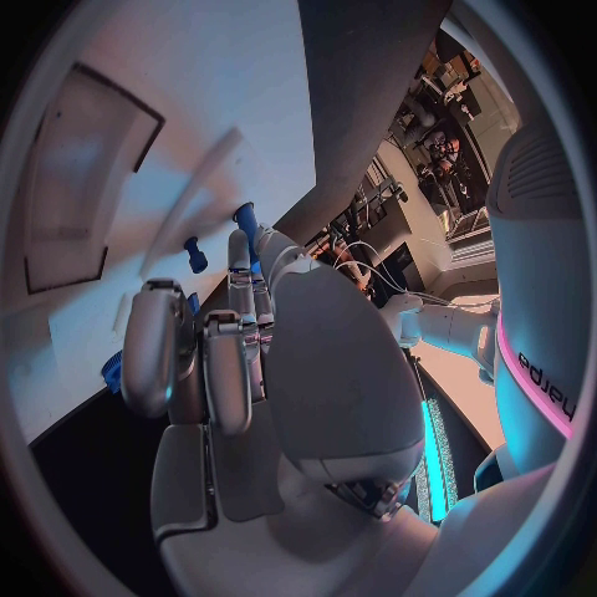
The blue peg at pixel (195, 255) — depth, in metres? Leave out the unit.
0.109

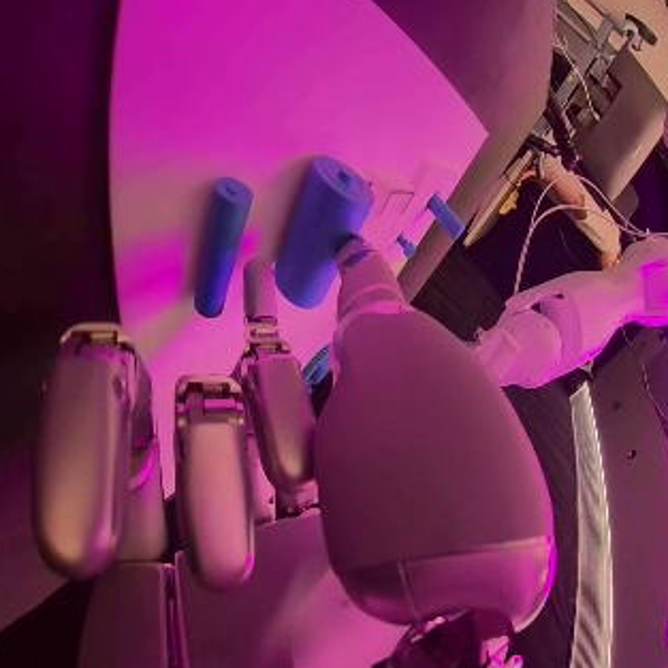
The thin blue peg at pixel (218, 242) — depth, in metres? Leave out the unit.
0.097

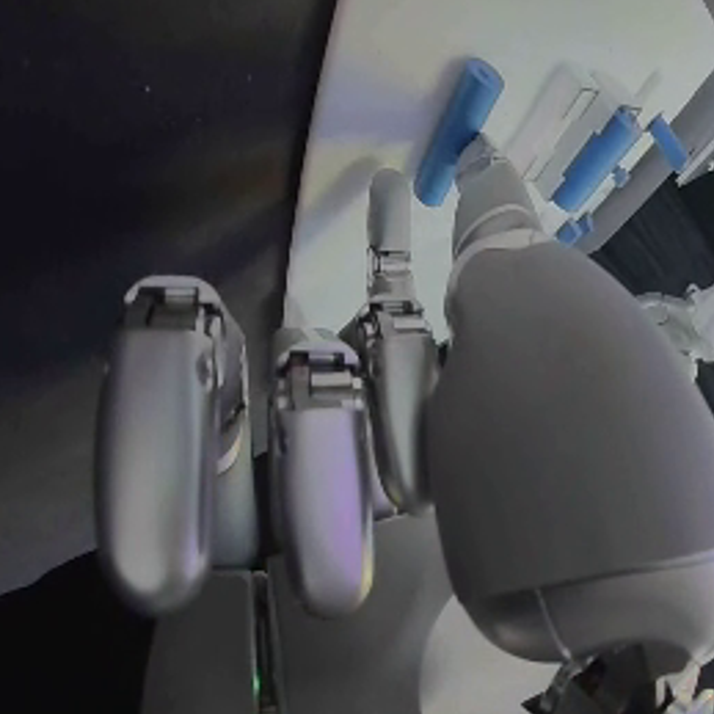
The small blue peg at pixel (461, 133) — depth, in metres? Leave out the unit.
0.116

